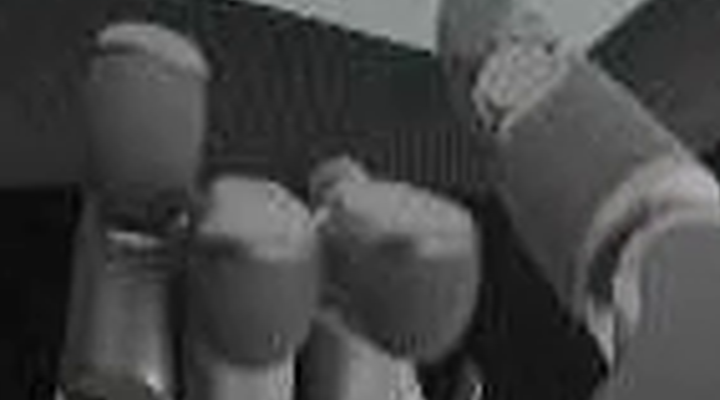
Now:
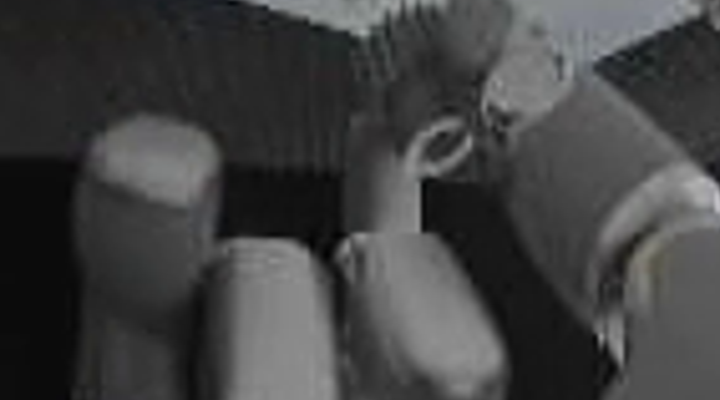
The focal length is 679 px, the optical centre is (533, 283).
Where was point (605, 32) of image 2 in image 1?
[596, 15]
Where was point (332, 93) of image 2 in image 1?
[405, 101]
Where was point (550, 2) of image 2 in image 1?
out of view
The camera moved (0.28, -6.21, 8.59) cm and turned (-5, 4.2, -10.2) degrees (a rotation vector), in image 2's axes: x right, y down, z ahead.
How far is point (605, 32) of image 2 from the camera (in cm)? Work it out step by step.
Same point in image 1: (596, 15)
Lens distortion: too large to triangulate
Depth: about 25.9 cm
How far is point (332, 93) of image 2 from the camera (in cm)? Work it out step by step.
Same point in image 1: (405, 101)
Lens distortion: too large to triangulate
Depth: about 25.6 cm
